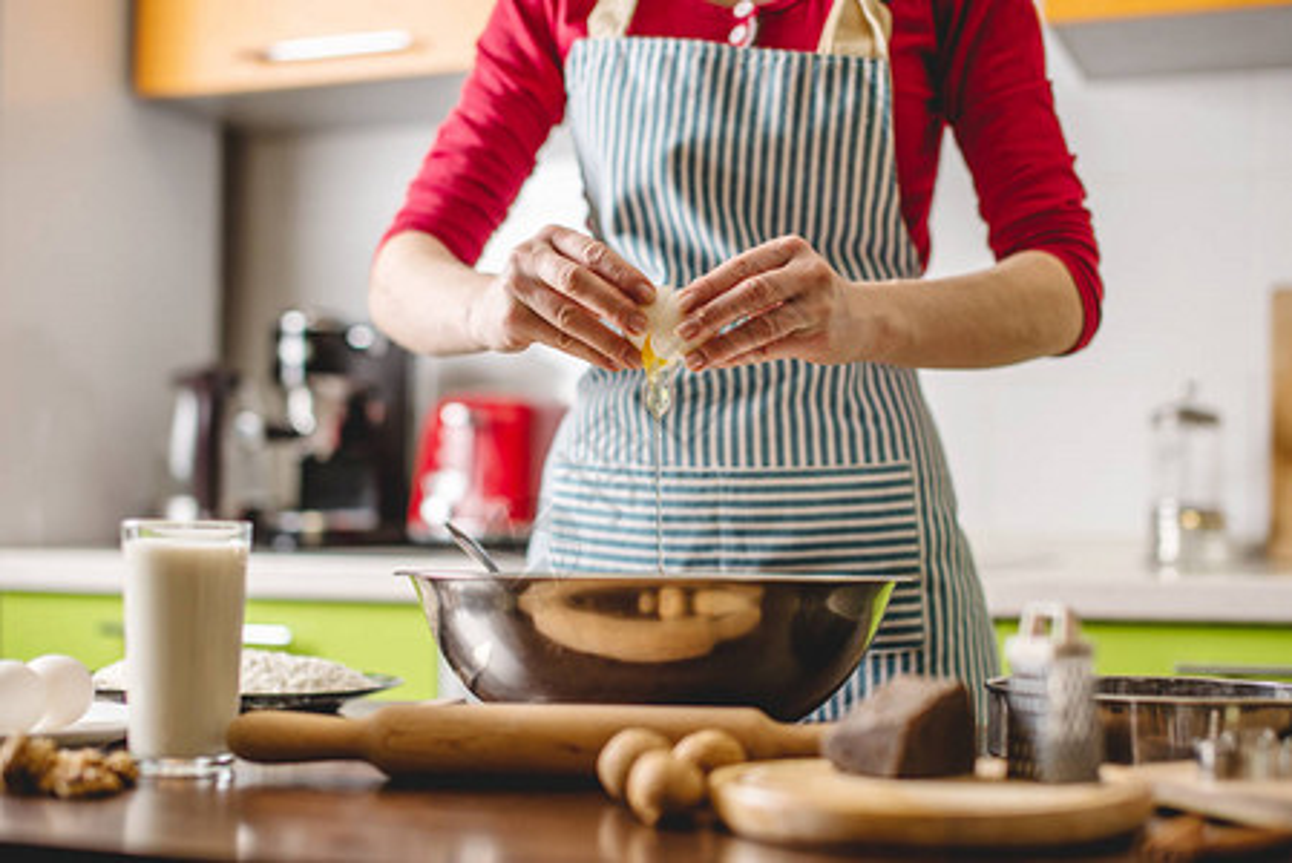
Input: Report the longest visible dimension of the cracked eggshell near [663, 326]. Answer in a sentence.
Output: The physical length of the cracked eggshell near [663, 326] comes to roughly 5 cm.
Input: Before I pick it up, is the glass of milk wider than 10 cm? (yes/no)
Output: No.
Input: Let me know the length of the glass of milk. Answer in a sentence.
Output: A ruler laid along the glass of milk would read about 14 cm.
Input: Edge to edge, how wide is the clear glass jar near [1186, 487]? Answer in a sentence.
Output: The width of the clear glass jar near [1186, 487] is 8 cm.
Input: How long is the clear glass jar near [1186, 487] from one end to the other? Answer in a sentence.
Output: Measured end to end, the clear glass jar near [1186, 487] is approximately 21 cm.
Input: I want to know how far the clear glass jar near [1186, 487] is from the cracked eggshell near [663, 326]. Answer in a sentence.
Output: The estimated distance from the cracked eggshell near [663, 326] to the clear glass jar near [1186, 487] is 150 cm.
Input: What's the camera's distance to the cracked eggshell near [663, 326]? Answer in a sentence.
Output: From the lens, the cracked eggshell near [663, 326] is about 157 cm away.
